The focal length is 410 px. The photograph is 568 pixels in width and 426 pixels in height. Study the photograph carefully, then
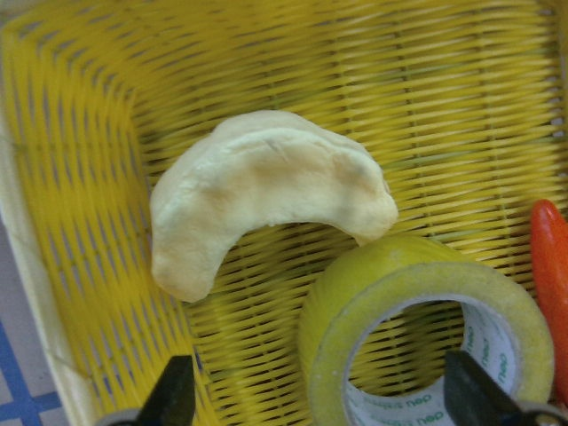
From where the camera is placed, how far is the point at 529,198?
0.727 feet

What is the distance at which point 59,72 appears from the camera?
16.9 centimetres

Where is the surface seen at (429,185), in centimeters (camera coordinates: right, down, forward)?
(7.7, -1.6, 21.9)

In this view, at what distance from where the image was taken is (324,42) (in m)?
0.201

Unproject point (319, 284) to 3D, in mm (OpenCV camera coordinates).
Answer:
(18, 36, 212)

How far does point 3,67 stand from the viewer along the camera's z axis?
0.487 ft

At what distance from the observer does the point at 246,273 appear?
221 mm

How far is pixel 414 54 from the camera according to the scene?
20.5cm

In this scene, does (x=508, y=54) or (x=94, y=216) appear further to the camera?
(x=508, y=54)

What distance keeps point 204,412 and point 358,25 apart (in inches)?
8.50

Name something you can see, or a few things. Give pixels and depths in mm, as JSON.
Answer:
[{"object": "croissant", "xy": [265, 177], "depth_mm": 174}]

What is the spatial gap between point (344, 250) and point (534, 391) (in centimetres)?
11.1

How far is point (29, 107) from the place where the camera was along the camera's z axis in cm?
15.6

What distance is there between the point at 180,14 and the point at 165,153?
0.065 meters

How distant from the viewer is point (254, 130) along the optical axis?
0.166m

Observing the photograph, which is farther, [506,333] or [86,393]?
[506,333]

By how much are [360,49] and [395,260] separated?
0.343ft
